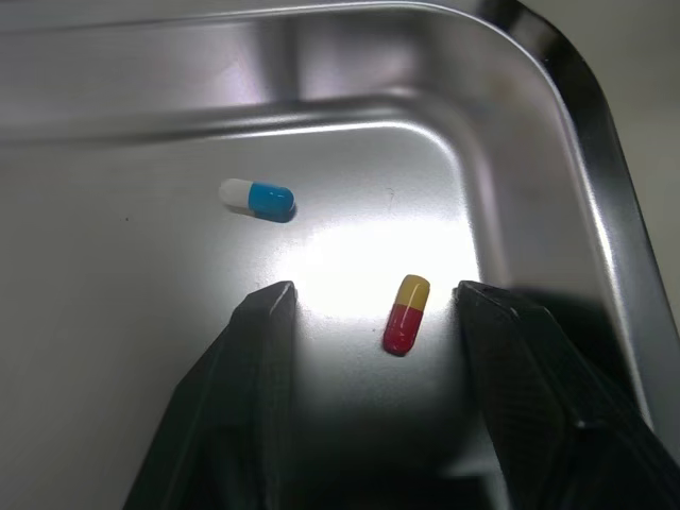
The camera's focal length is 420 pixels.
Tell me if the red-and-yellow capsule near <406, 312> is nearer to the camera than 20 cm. Yep.
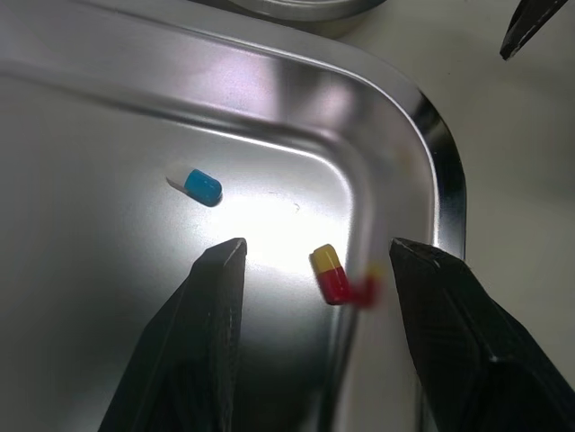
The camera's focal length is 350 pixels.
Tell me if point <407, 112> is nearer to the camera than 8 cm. Nope.
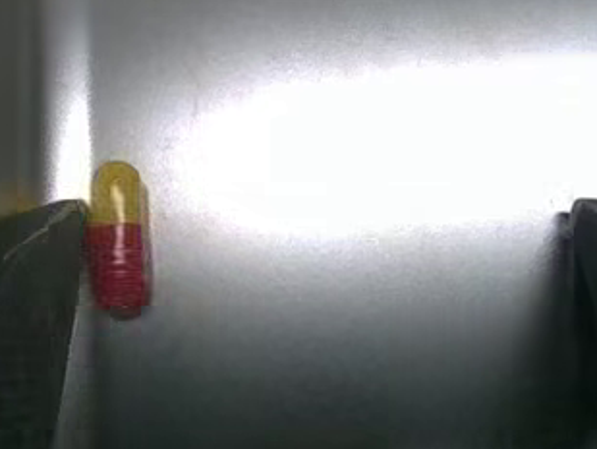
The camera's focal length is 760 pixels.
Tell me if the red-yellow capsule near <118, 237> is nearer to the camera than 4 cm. Nope.
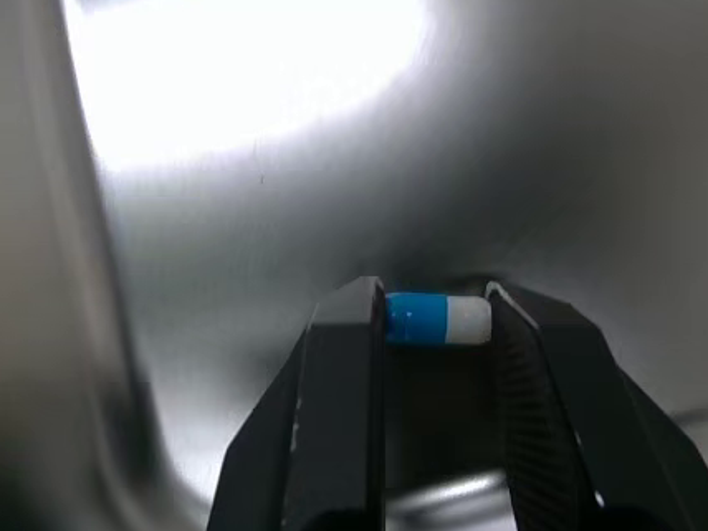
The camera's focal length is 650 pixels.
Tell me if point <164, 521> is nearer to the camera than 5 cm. Nope.
